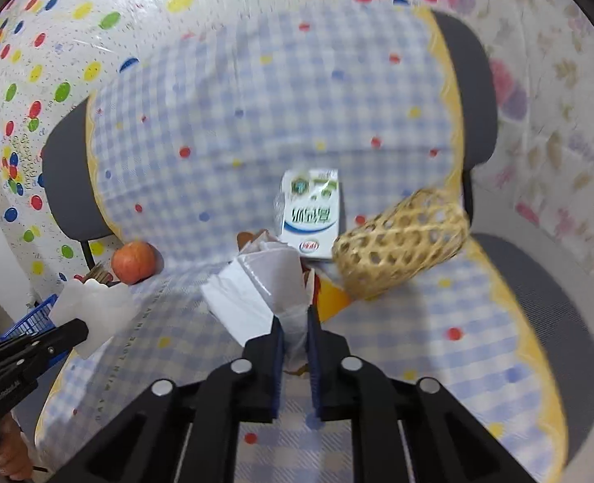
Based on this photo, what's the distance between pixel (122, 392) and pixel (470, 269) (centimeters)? 40.6 centimetres
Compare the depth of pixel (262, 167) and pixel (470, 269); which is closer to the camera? Pixel (470, 269)
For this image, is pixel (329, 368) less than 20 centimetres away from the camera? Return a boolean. True
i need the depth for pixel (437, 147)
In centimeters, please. 28.3 centimetres
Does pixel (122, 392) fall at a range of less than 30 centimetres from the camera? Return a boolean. True
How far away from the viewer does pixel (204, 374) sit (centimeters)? 19.1 centimetres
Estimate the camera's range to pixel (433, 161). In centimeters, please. 29.4 centimetres
